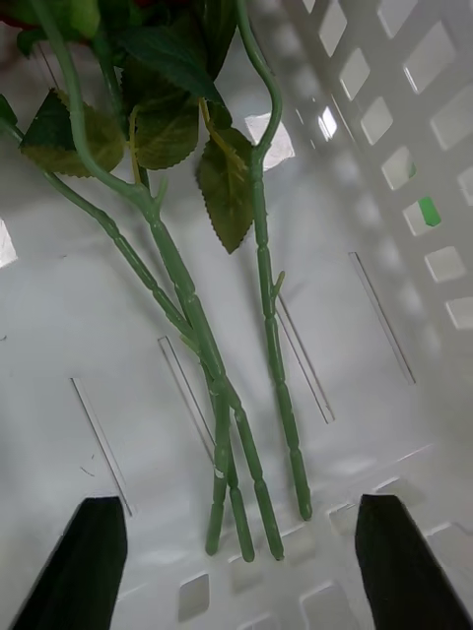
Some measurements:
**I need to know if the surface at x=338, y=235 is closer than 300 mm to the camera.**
Yes

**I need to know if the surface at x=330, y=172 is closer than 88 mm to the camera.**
No

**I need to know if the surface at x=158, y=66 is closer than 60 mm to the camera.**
No

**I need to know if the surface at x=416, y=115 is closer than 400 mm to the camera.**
Yes

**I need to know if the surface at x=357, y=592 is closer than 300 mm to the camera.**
Yes

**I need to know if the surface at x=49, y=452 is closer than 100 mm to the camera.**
No

